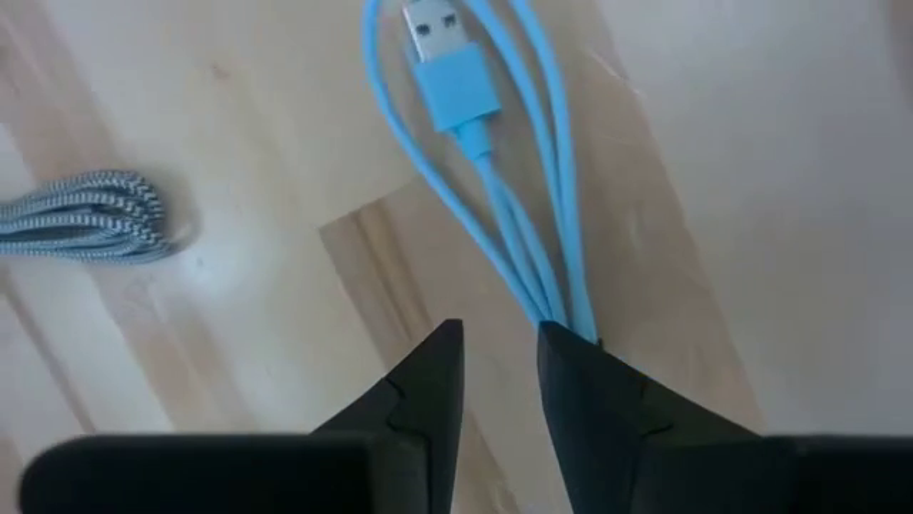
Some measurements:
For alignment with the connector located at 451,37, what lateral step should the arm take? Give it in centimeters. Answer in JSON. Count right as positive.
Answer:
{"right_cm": -1.2}
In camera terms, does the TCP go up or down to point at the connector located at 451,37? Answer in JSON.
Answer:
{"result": "up"}
